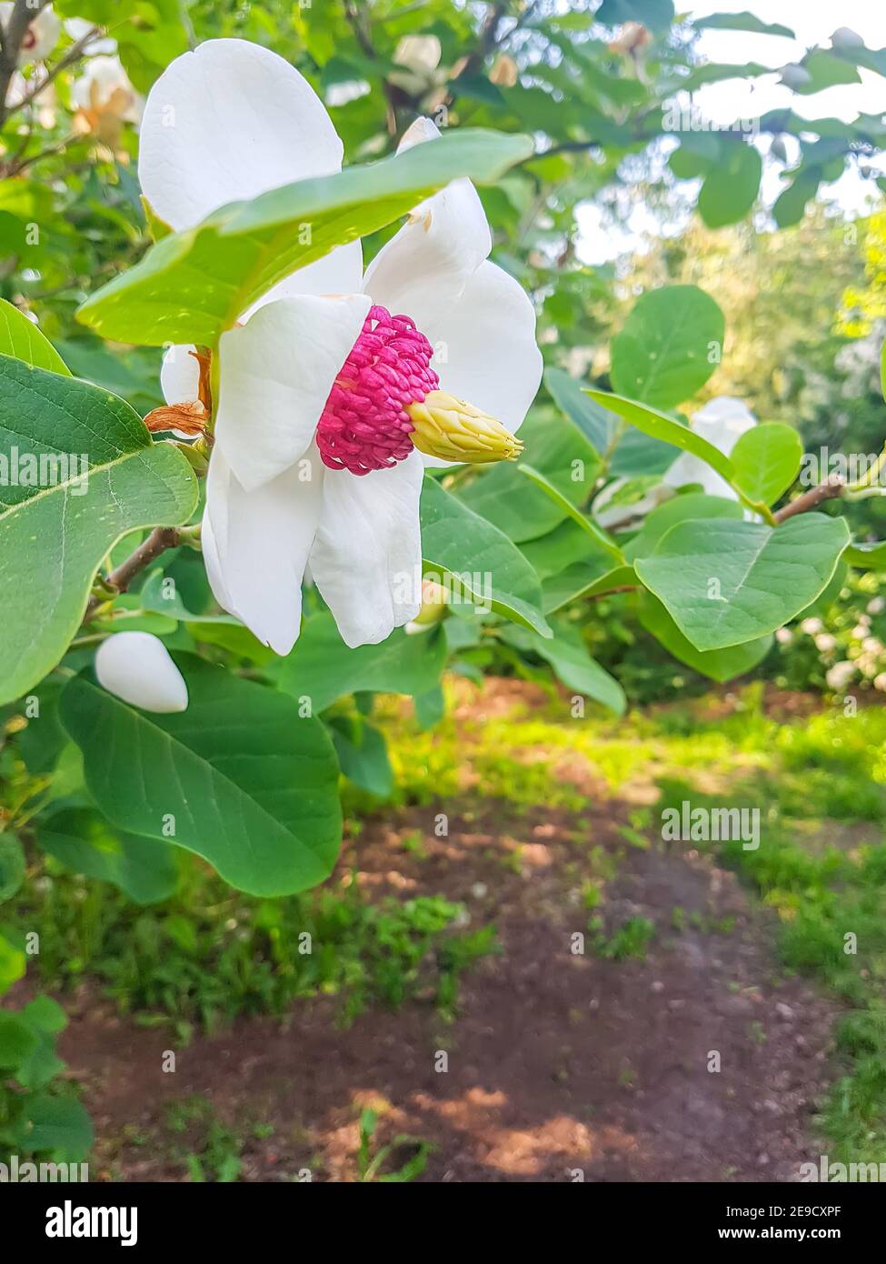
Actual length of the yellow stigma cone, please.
2.0 cm.
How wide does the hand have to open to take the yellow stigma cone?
1.0 cm.
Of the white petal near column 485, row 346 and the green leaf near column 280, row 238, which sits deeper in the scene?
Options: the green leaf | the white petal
the white petal
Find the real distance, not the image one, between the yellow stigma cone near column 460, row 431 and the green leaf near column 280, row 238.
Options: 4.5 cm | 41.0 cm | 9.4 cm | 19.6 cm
4.5 cm
